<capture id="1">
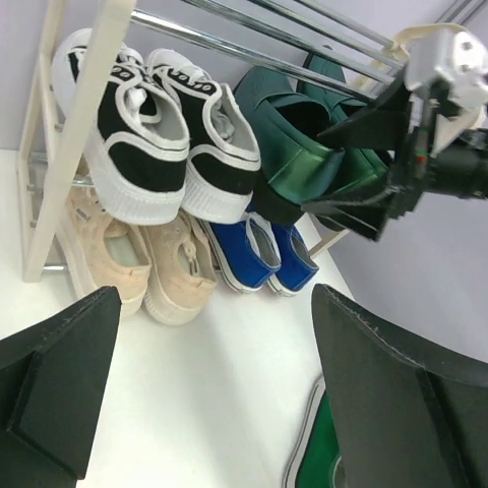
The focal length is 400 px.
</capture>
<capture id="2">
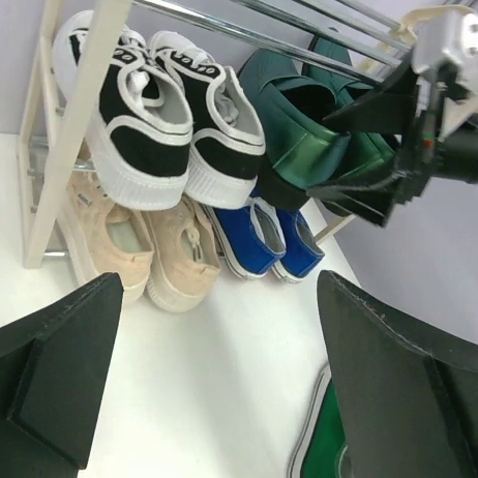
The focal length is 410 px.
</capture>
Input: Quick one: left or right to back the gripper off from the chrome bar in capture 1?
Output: right
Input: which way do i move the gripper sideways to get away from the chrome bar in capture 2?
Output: right
